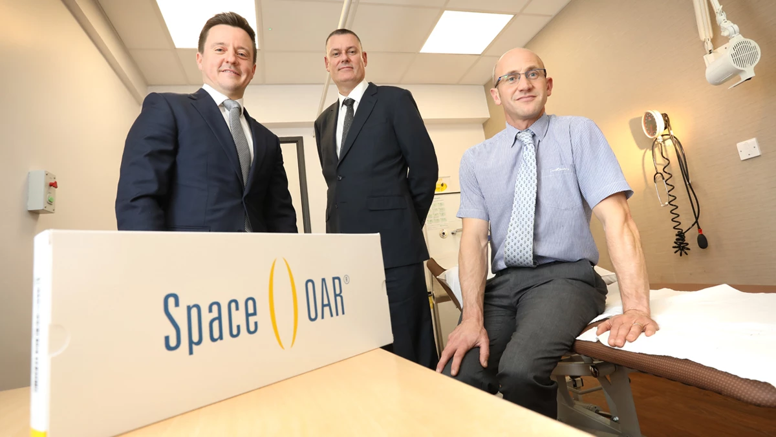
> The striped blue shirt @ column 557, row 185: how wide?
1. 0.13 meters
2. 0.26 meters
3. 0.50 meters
3.
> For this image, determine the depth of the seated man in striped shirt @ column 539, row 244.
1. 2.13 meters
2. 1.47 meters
2.
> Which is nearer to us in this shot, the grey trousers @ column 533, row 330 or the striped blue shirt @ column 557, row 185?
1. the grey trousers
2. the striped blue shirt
1.
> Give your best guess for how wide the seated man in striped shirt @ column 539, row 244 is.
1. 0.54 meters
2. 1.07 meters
1.
